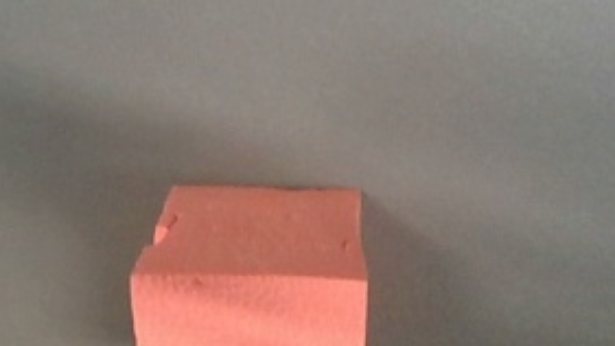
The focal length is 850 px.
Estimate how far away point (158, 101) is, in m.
0.262
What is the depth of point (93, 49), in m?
0.259
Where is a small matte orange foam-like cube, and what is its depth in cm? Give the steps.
Pixel: (252, 333)
Edges: (135, 330), (367, 335)
Size in the image = sqrt((367 - 135)**2 + (335 - 330)**2) = 232 px
Real size ~ 5.8 cm
Distance = focal length * real size / size in the image = 850 * 5.8 / 232 = 21.2 cm
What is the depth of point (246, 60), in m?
0.256
